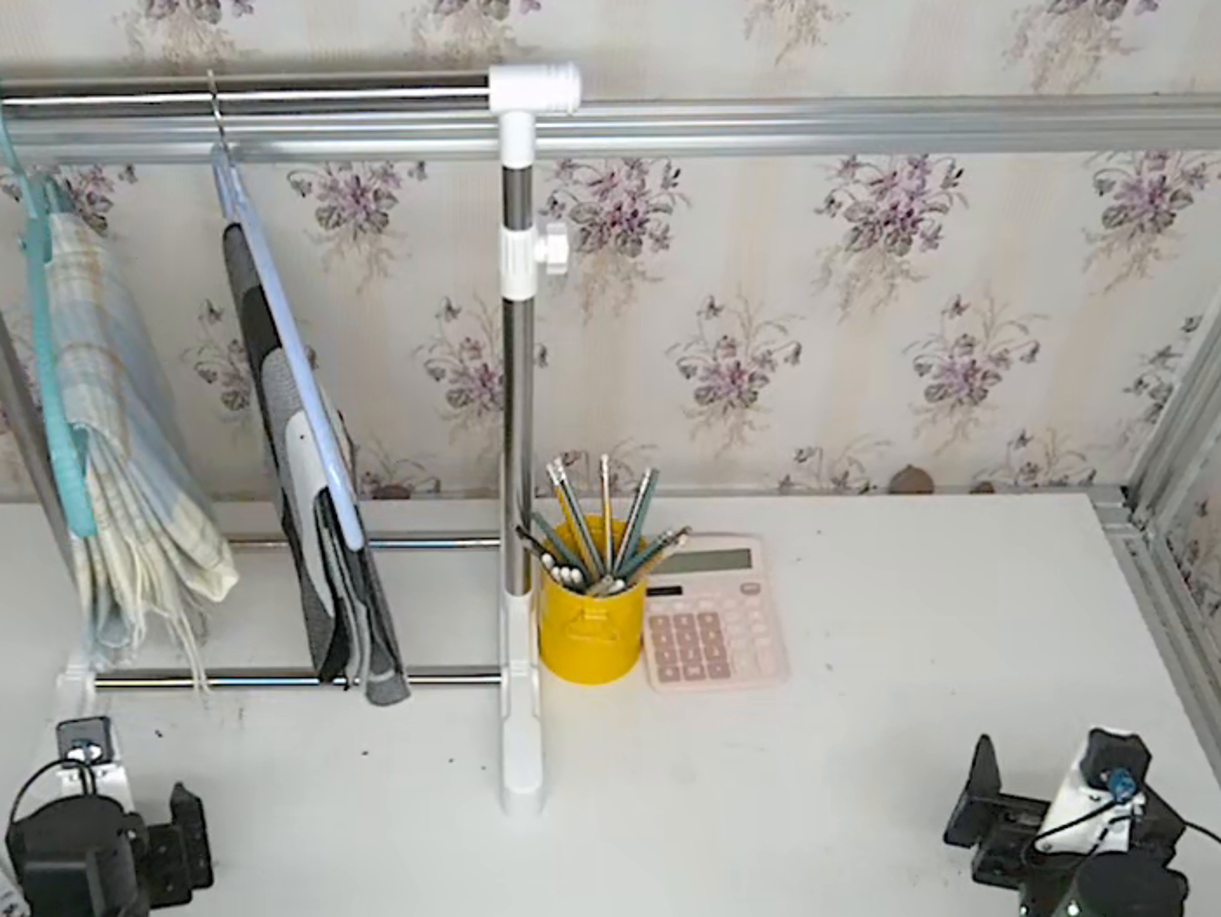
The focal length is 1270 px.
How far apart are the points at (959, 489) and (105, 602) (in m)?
0.829
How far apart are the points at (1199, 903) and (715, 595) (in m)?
0.445
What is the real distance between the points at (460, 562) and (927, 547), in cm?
44.6
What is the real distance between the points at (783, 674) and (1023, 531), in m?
0.324
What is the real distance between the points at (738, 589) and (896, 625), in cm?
14.4
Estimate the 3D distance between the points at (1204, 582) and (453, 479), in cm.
72.7
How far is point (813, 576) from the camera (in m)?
1.184
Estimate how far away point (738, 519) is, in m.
1.244
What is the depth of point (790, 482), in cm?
127.2
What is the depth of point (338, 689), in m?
0.943
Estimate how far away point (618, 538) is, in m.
1.058
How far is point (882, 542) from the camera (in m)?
1.226
